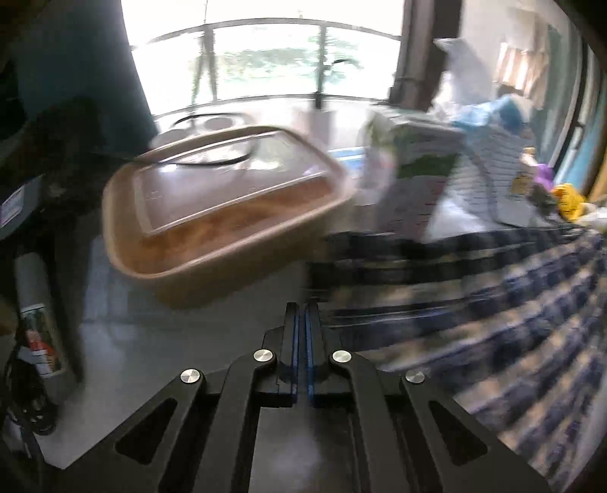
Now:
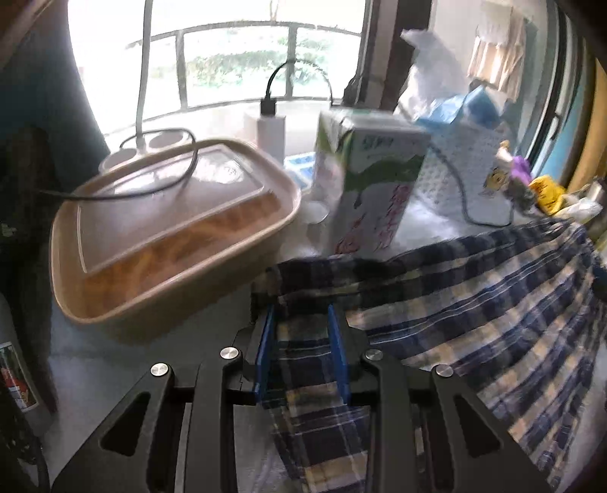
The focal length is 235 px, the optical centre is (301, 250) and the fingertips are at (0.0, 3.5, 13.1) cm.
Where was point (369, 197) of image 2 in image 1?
[412, 187]
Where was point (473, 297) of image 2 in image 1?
[500, 285]
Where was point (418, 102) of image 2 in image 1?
[452, 105]
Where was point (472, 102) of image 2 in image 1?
[501, 108]
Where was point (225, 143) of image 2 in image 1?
[280, 130]
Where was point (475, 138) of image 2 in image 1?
[503, 142]
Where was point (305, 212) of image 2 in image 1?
[356, 196]
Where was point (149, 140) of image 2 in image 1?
[203, 122]
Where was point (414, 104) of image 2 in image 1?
[449, 107]
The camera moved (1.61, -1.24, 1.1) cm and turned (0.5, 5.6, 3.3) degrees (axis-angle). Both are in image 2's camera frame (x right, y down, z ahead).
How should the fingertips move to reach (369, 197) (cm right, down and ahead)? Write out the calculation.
In image 1: (412, 187)
Lens distortion: too large to triangulate
Depth by eye ≈ 14.0 cm
Right of the camera ≈ 4.2 cm
Down from the camera ≈ -3.3 cm
From the fingertips = (right, down, depth) − fingertips = (4.2, -3.3, 14.0) − (0.0, 3.5, 13.1) = (4.2, -6.8, 0.9) cm
Between the fingers? no
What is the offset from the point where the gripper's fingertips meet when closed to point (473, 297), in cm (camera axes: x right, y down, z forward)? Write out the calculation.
In image 1: (500, 285)
Lens distortion: too large to triangulate
Depth by eye ≈ 13.9 cm
Right of the camera ≈ 12.9 cm
Down from the camera ≈ 3.5 cm
From the fingertips = (right, down, depth) − fingertips = (12.9, 3.5, 13.9) − (0.0, 3.5, 13.1) = (12.9, 0.0, 0.8) cm
Between the fingers? no
